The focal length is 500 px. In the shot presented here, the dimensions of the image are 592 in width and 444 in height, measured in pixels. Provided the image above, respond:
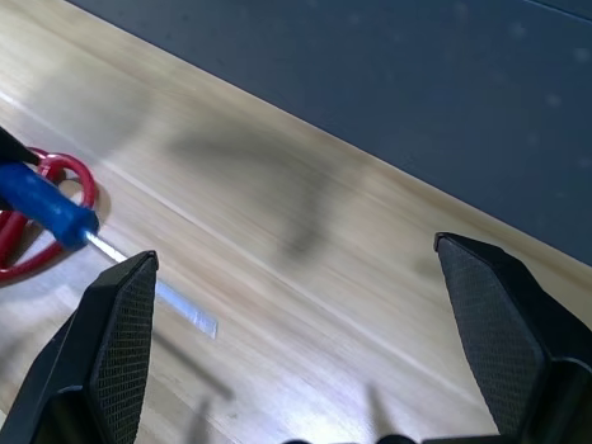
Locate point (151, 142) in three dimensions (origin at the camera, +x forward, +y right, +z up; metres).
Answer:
(0.288, -0.084, 0.046)

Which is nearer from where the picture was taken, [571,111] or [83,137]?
[571,111]

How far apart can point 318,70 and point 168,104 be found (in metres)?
0.102

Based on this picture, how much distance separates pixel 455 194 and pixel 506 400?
0.606 ft

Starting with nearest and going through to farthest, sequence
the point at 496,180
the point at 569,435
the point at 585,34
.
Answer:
the point at 569,435 < the point at 585,34 < the point at 496,180

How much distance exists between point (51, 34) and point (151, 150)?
14.2 centimetres

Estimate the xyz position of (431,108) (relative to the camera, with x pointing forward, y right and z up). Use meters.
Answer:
(0.232, 0.061, 0.052)

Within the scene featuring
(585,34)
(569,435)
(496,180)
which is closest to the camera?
(569,435)

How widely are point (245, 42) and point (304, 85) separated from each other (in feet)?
0.133

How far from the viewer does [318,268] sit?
0.243 m

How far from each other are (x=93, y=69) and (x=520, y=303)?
1.029ft

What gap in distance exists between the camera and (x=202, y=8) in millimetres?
276

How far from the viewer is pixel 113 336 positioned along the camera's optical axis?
89 mm

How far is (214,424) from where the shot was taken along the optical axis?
7.90 inches

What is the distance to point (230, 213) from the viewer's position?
26.0cm

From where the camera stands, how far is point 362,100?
255 mm

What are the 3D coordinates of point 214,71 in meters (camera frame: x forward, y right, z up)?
(0.317, -0.052, 0.096)

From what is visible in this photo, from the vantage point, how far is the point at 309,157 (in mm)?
282

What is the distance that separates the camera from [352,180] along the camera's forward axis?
27.4cm

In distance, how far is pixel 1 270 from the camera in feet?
0.792

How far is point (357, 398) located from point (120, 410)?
13.9 cm

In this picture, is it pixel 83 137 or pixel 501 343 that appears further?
pixel 83 137

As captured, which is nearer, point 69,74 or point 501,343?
point 501,343
